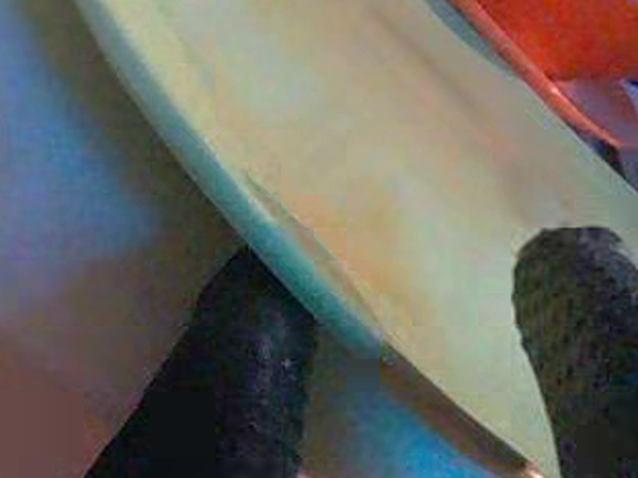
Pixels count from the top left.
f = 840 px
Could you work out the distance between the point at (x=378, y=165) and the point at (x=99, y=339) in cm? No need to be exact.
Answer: About 8 centimetres
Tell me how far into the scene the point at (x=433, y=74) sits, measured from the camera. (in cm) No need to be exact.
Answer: About 24 centimetres
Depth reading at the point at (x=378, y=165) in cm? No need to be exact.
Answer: About 17 centimetres
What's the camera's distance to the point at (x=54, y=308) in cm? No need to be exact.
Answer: About 10 centimetres
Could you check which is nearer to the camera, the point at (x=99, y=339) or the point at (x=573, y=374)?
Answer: The point at (x=573, y=374)
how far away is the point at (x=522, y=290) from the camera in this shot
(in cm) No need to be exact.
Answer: About 10 centimetres
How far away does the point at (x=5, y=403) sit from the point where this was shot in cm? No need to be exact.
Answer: About 9 centimetres
